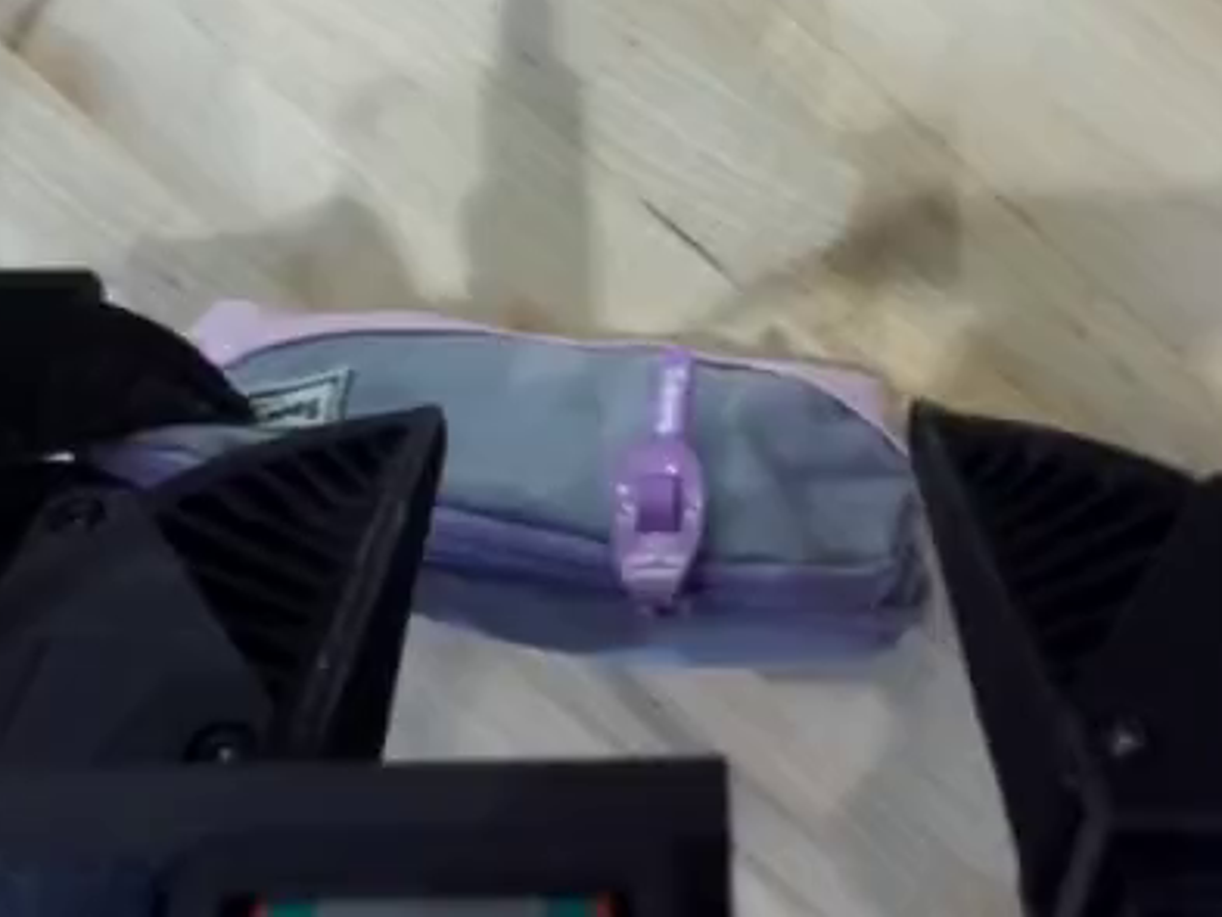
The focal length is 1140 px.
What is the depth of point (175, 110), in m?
0.357
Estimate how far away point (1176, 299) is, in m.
0.305
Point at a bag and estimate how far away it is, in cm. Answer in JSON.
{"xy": [679, 517], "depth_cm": 23.0}
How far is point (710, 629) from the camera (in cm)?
25.2
